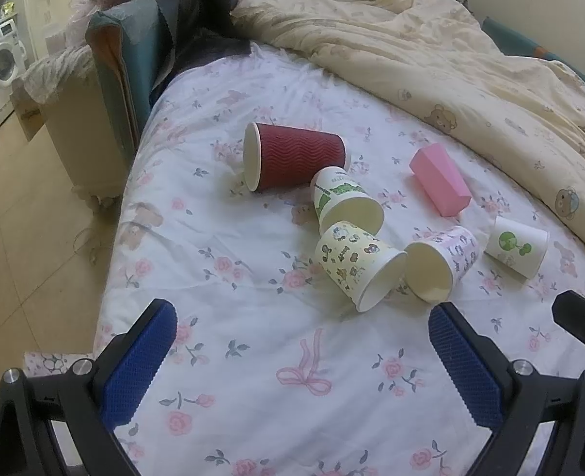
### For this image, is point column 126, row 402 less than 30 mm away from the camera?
No.

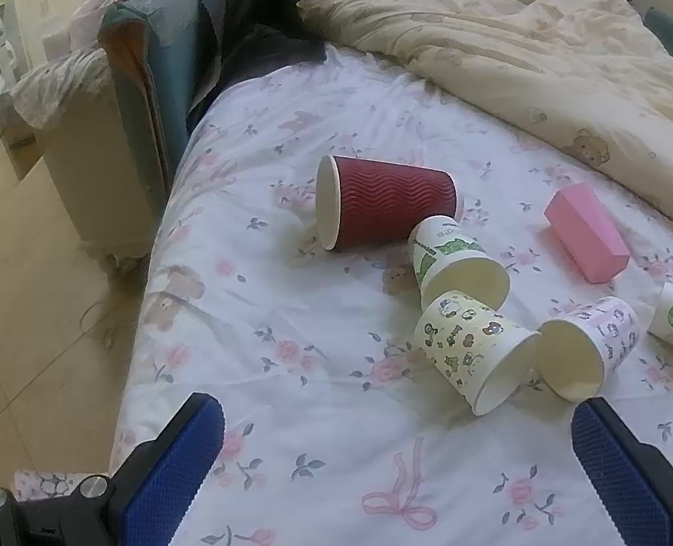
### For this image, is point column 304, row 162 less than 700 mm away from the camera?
Yes.

